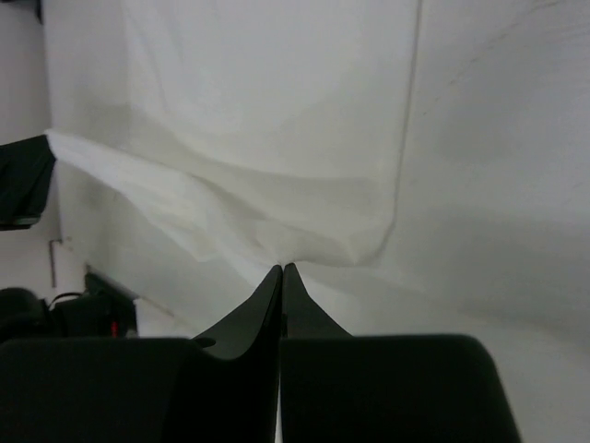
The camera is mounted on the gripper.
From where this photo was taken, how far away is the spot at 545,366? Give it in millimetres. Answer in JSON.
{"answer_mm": 148}

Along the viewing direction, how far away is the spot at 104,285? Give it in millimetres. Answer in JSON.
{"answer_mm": 499}

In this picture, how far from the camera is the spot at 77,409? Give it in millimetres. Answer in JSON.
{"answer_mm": 30}

